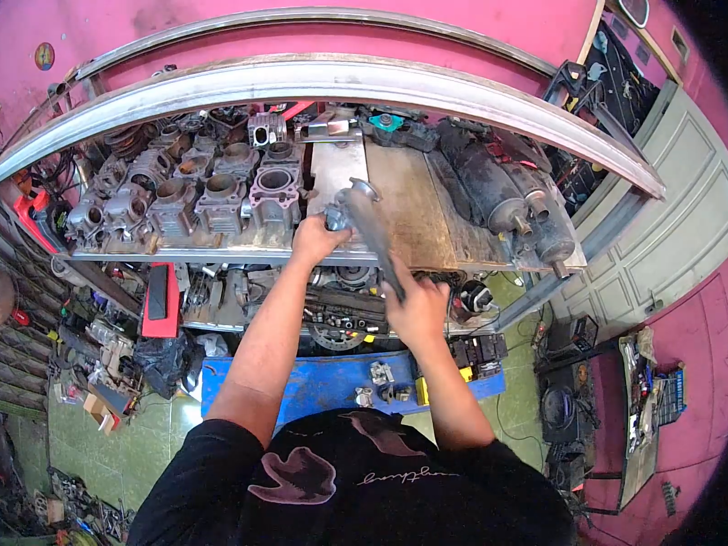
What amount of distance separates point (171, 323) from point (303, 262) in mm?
808

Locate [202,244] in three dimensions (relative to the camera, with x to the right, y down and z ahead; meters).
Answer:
(-0.337, -0.061, 0.517)

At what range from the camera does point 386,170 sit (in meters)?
0.709

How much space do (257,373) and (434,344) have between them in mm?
257

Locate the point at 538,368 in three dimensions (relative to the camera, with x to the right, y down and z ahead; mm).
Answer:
(1132, 592, 1467)

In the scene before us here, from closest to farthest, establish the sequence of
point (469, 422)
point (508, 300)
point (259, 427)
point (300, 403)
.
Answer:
point (259, 427), point (469, 422), point (300, 403), point (508, 300)

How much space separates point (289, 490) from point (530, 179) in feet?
2.457

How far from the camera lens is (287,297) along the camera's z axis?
427 millimetres

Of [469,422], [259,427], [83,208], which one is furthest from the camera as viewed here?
[83,208]

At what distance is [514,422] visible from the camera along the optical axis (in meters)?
1.347

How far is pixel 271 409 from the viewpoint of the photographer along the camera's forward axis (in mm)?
340

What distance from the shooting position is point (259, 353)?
0.370 metres

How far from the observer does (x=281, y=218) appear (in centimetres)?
54.5

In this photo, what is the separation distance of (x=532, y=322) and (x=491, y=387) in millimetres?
913

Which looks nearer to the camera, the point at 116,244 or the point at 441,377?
the point at 441,377

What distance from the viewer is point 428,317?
39.8 centimetres

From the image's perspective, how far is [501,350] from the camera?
101.0cm

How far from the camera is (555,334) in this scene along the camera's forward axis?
156.8cm

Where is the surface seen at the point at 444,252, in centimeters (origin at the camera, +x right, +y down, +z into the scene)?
(17.7, -4.4, 59.8)

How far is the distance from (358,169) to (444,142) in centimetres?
26.4

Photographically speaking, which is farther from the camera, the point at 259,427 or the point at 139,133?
the point at 139,133

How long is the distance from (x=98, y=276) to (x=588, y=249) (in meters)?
1.658

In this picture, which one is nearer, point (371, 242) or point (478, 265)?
point (371, 242)
